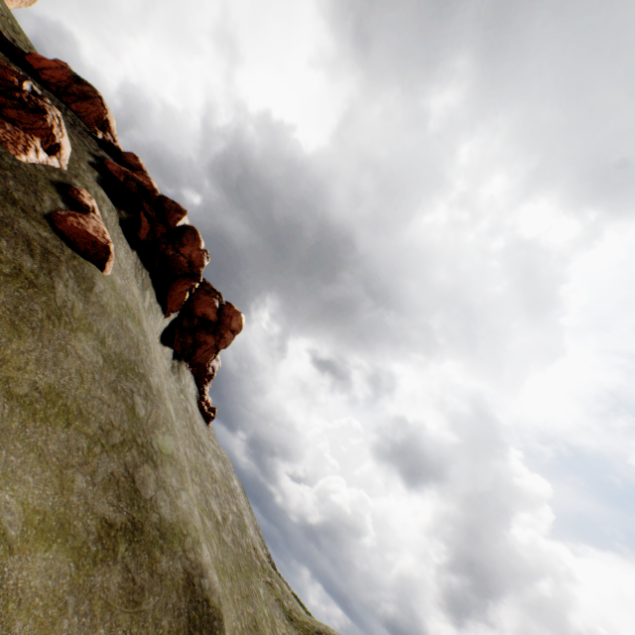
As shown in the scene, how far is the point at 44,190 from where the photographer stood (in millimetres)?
13461

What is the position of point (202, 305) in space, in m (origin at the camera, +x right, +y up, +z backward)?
(-12.01, 1.30, -33.28)

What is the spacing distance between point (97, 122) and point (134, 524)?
29.6 metres

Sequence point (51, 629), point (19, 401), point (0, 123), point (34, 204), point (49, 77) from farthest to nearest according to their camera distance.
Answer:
1. point (49, 77)
2. point (0, 123)
3. point (34, 204)
4. point (19, 401)
5. point (51, 629)

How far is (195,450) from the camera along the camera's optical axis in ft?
79.2

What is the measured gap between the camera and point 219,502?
965 inches

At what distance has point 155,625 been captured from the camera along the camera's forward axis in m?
9.88

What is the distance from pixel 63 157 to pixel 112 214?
11.7 feet

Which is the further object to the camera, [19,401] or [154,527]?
[154,527]

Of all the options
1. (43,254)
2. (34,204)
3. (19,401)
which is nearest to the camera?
(19,401)

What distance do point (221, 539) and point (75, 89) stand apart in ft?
114

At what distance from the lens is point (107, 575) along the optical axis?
9.13 m

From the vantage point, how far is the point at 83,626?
782 centimetres

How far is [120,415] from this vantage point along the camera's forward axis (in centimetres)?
1280

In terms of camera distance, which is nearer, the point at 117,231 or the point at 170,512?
the point at 170,512

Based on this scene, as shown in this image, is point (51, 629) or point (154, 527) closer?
point (51, 629)

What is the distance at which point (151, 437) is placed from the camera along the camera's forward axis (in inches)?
559

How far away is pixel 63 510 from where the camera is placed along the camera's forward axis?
8656 mm

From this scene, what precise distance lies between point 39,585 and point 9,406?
4.21 meters

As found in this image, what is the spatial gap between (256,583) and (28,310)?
24905 mm

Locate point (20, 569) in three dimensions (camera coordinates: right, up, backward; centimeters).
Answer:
(-634, -537, -678)

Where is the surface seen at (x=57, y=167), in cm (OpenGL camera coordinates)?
(-1275, 736, -1555)

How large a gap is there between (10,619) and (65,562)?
1.96m
